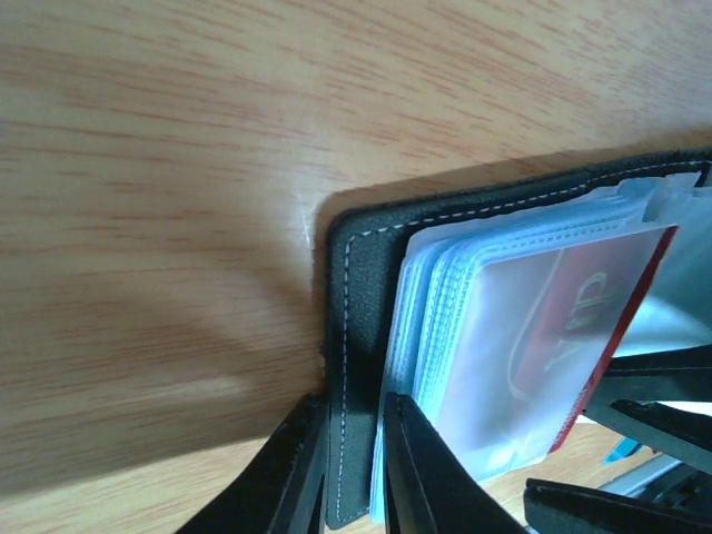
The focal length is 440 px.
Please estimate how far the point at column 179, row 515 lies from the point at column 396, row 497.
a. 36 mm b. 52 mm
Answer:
b.
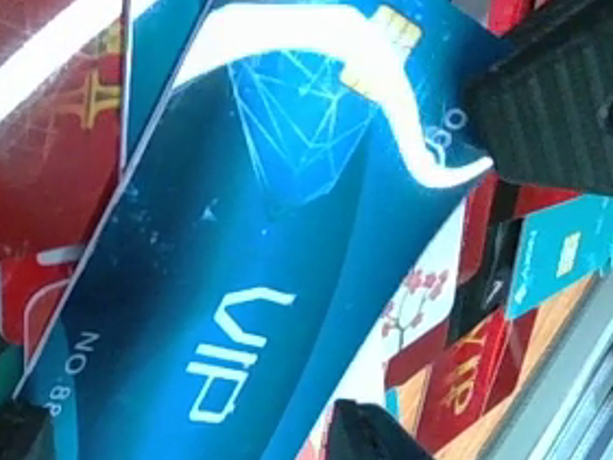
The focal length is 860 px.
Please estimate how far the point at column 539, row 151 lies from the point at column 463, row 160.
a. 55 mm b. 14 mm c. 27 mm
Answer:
b.
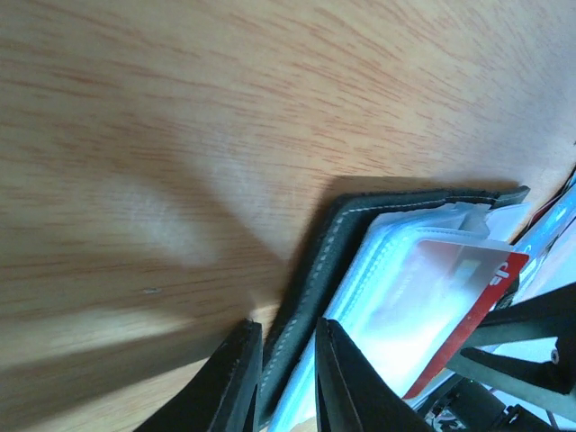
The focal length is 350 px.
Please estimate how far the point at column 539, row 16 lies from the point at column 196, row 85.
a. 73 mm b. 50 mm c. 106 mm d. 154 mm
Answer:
c.
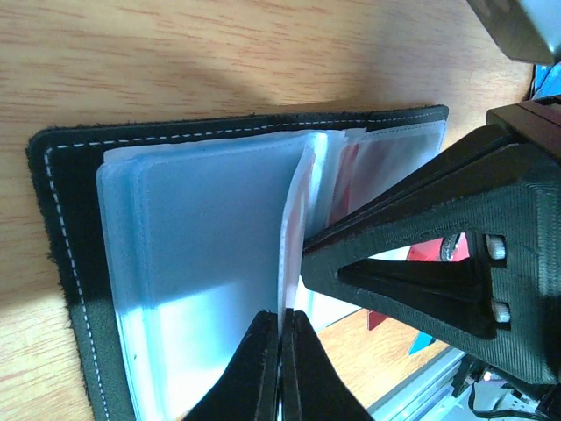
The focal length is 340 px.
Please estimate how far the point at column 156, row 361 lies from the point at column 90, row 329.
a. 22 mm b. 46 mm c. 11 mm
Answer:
a.
